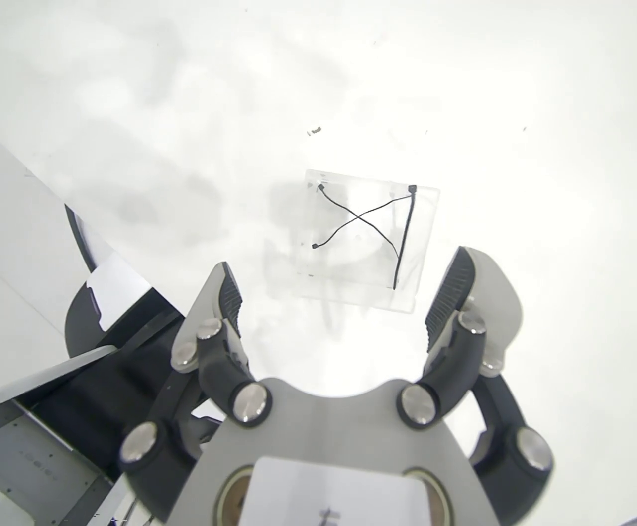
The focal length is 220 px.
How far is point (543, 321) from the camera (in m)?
0.21
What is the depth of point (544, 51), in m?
0.17
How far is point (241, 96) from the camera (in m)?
0.18
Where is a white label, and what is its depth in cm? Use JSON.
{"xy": [286, 492], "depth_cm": 4.5}
